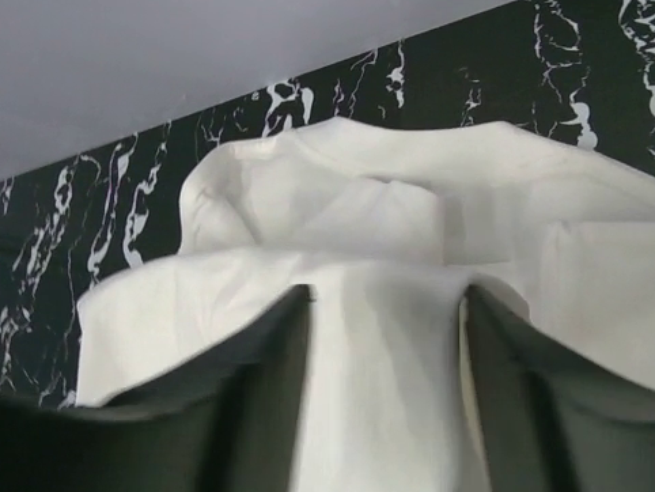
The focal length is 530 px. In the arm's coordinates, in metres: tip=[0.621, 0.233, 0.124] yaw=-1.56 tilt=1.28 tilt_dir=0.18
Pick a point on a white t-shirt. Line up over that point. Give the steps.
White t-shirt: at (385, 218)
Where the gripper would land: (418, 312)
Error right in the picture ≈ -0.042 m
Error up in the picture ≈ 0.059 m
Picture right, in the arm's axes = (cos(yaw), sin(yaw)) = (cos(-1.56), sin(-1.56)) = (0.011, -1.000)
Picture up, in the arm's axes = (-sin(yaw), cos(yaw)) = (1.000, 0.011)
Move = error right × picture right + error up × picture up = -0.042 × (0.011, -1.000) + 0.059 × (1.000, 0.011) = (0.059, 0.043) m
New position = tip + move = (0.621, 0.233) + (0.059, 0.043) = (0.680, 0.276) m
Distance to move = √(0.059² + 0.043²) = 0.073 m
Already lined up (within 0.02 m)? 0.073 ≥ 0.02, so no
